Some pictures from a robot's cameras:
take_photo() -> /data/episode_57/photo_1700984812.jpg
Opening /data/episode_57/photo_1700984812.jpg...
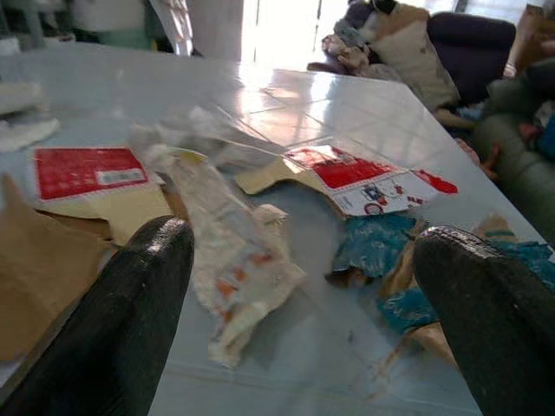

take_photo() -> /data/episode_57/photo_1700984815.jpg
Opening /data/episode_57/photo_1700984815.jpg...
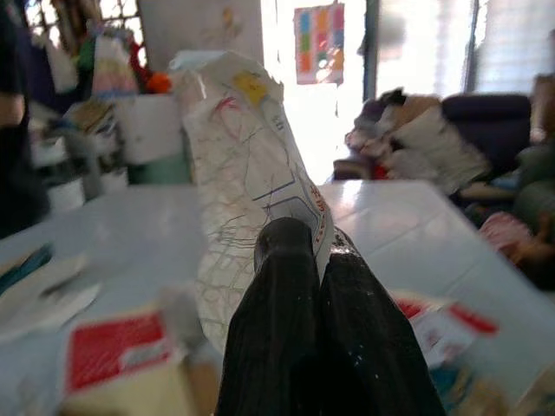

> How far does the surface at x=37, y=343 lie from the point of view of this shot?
34.6cm
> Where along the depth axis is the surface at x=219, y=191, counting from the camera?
14.0cm
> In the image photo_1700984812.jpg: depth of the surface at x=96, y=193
27.2cm
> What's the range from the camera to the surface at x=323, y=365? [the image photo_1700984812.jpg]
18.6cm
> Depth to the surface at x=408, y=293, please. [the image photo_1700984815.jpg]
39.7cm
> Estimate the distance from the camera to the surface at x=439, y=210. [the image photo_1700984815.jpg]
66.2cm
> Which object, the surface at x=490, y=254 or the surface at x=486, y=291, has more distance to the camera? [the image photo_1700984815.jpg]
The surface at x=490, y=254
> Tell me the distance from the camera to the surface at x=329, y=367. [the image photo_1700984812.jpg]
18.5cm
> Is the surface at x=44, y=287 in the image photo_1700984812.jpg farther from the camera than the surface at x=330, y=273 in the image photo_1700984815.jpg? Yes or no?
Yes
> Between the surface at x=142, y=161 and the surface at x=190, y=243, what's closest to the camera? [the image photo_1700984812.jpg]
The surface at x=190, y=243
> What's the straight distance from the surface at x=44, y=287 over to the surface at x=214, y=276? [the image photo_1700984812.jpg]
9.4cm
